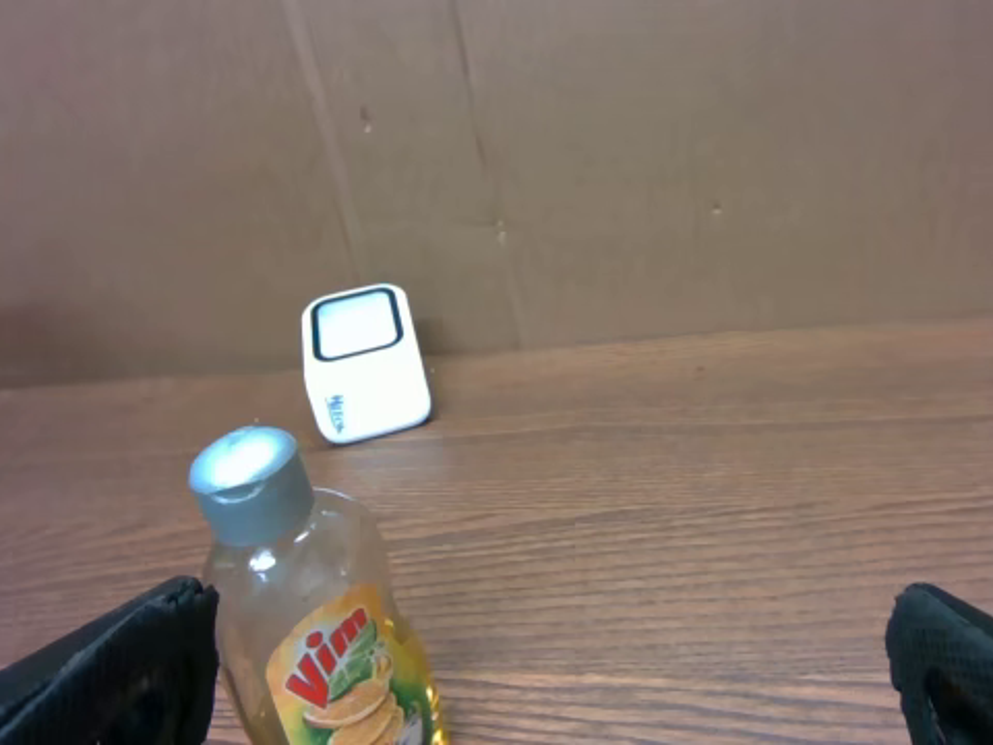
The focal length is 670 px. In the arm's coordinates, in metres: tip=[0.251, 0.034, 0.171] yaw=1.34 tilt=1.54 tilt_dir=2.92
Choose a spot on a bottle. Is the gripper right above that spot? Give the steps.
Bottle: at (323, 661)
Spot straight below the gripper: below the image
Gap right in the image ≈ -0.093 m
Gap up in the image ≈ 0.080 m
Image right, in the arm's axes = (cos(yaw), sin(yaw)) = (cos(1.34), sin(1.34)) = (0.229, 0.973)
Image up, in the arm's axes = (-sin(yaw), cos(yaw)) = (-0.973, 0.229)
Move = gap right × image right + gap up × image up = -0.093 × (0.229, 0.973) + 0.080 × (-0.973, 0.229) = (-0.099, -0.072) m
Target = tip + move = (0.251, 0.034) + (-0.099, -0.072) = (0.152, -0.038) m
Distance to move = √((-0.099)² + (-0.072)²) = 0.122 m
Lined up (within 0.02 m)? 0.122 ≥ 0.02, so no
